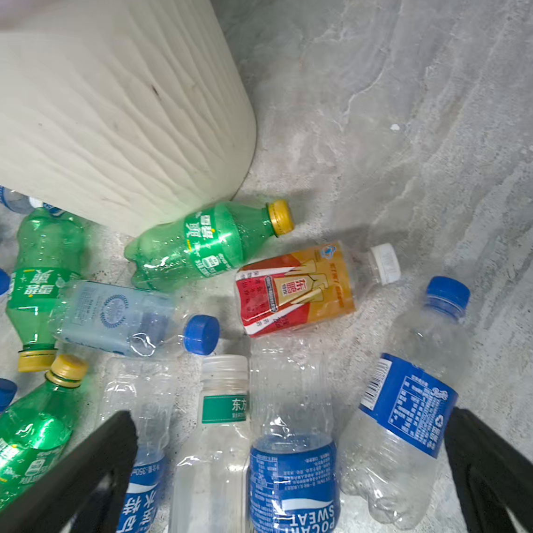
Which is farther out, the blue label seen at (293,492) or the yellow-capped green bottle seen at (206,244)?

The yellow-capped green bottle.

